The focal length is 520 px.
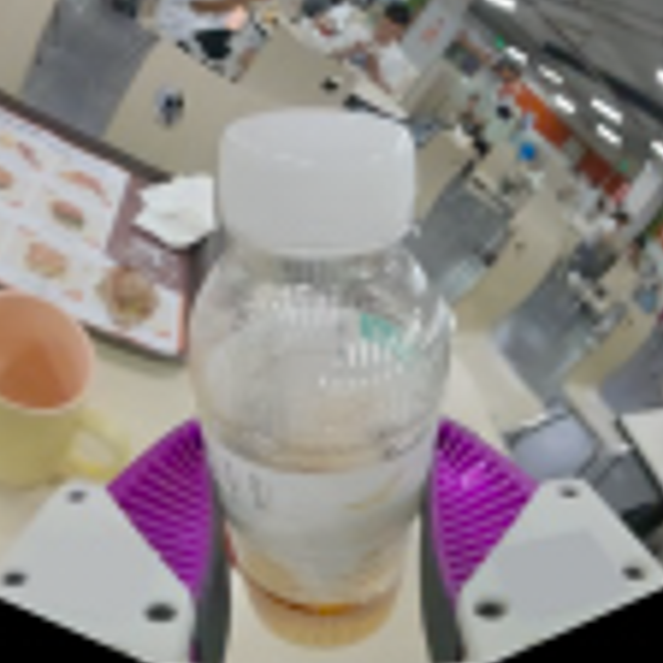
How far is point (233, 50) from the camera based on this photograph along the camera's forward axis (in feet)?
7.599

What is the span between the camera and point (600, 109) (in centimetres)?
649.3

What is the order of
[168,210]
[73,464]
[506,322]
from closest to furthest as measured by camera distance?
[73,464] → [168,210] → [506,322]

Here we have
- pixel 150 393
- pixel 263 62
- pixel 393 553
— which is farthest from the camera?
pixel 263 62

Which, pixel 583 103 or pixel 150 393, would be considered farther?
pixel 583 103

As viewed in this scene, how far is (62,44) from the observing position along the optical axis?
2409mm

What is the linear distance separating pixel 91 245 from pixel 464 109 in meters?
6.443

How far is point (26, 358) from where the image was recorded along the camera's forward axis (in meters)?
0.300

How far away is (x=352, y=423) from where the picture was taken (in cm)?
9.3

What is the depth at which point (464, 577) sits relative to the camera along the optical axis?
8.4 cm

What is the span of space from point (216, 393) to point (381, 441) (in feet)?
0.106

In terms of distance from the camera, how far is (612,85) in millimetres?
6040

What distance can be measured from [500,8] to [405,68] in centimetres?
518.3

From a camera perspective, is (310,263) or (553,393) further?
(553,393)

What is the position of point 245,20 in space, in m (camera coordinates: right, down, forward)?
(-0.443, -1.562, 2.269)

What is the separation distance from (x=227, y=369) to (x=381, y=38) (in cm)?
331.1

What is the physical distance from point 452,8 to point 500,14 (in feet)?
4.287

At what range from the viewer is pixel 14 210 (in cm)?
40.8

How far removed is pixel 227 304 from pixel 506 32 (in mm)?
8355

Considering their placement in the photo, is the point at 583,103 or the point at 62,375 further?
the point at 583,103

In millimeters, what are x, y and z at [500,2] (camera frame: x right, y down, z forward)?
(2626, -4789, 6335)

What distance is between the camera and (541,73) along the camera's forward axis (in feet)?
22.400

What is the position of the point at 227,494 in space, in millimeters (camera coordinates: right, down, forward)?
(-23, 38, 113)
